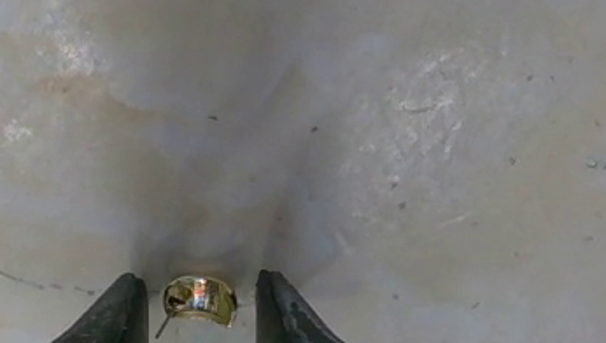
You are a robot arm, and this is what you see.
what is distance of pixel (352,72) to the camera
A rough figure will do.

14 cm

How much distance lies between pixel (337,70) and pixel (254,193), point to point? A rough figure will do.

3 cm

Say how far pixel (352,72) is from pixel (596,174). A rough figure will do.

5 cm

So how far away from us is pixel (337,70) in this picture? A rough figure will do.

13 cm

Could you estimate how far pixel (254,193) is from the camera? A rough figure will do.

14 cm

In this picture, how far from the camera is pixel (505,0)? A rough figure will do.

13 cm

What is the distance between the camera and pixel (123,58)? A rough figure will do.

13 cm

